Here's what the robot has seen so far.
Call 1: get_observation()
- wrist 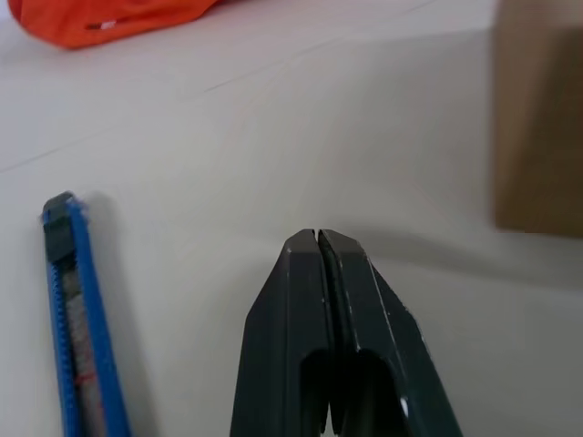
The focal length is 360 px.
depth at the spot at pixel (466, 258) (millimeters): 106
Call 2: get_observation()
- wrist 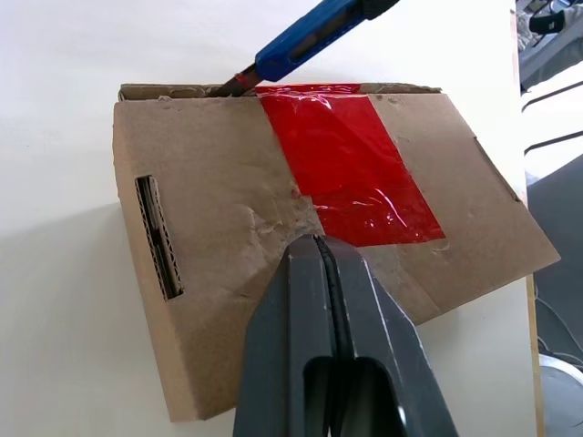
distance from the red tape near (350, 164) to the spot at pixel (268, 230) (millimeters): 44
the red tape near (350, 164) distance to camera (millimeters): 130
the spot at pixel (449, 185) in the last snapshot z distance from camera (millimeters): 143
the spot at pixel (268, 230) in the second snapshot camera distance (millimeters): 106
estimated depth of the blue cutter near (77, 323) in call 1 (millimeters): 111
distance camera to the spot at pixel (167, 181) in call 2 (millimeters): 104
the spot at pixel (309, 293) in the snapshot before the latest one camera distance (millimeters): 65
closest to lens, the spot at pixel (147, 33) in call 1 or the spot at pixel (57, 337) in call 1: spot at pixel (57, 337) in call 1
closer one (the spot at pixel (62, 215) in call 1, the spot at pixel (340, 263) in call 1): spot at pixel (340, 263) in call 1
